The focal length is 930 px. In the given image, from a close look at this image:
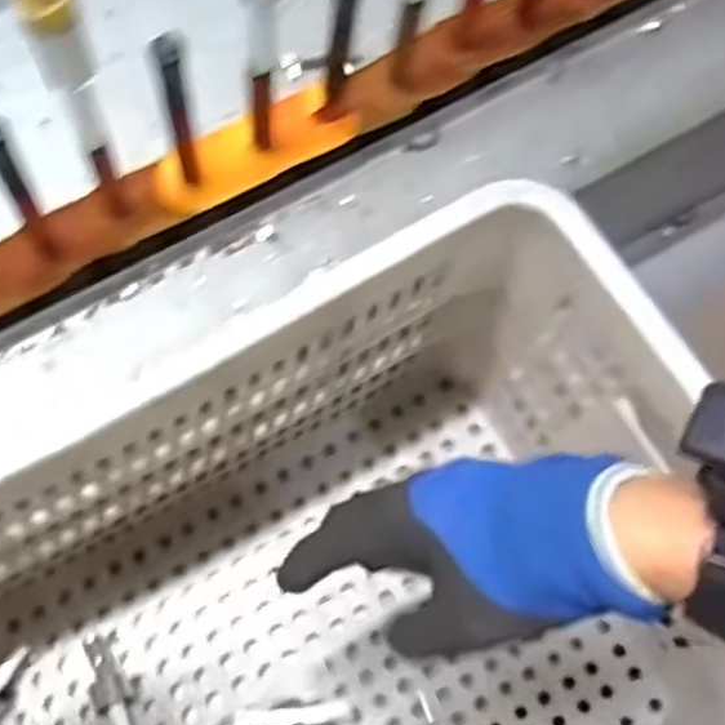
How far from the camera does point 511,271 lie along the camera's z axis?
23.90 inches

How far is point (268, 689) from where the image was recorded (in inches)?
27.28

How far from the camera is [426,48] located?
637 millimetres

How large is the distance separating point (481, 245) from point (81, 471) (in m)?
0.28

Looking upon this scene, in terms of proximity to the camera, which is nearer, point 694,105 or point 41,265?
point 41,265

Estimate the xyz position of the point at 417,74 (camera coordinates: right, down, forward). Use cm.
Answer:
(3.6, -19.7, 64.7)

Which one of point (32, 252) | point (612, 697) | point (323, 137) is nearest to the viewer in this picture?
point (32, 252)

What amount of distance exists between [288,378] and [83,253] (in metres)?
0.16

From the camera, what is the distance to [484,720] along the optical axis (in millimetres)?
696

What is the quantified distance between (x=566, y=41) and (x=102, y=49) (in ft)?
1.12

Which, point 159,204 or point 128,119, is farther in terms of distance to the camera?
point 128,119

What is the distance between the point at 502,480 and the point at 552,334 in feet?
0.72

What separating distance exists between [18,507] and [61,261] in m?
0.17

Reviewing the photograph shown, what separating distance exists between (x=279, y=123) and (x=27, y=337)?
217mm

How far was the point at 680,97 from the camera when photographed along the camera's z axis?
71.2cm

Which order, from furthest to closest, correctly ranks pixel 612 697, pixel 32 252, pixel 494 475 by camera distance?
pixel 612 697
pixel 32 252
pixel 494 475

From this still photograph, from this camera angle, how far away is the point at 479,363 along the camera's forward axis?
0.77m

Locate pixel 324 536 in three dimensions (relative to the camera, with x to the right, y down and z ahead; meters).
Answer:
(-0.020, 0.090, 0.484)

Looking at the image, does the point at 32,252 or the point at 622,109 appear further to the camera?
the point at 622,109

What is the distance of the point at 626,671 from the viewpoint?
0.72 m

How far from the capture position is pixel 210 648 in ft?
2.30

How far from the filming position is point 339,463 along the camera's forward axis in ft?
2.47

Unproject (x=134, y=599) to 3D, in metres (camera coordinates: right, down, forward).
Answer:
(-0.177, 0.184, 0.711)
